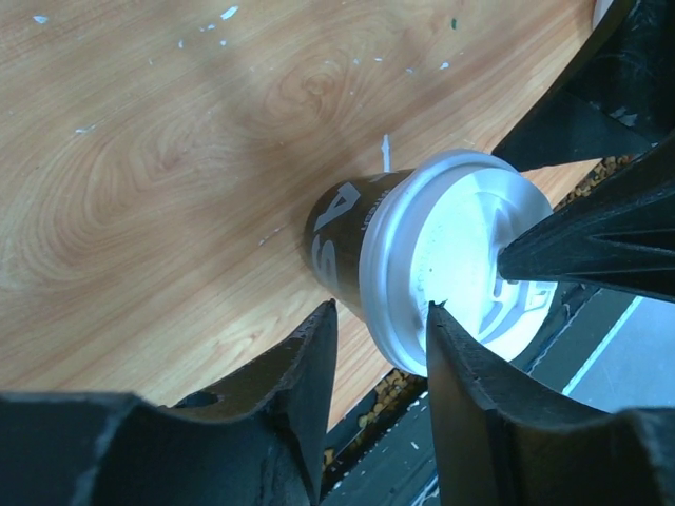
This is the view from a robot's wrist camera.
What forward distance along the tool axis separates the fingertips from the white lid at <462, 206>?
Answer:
Around 32mm.
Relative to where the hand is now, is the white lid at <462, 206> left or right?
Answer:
Right.
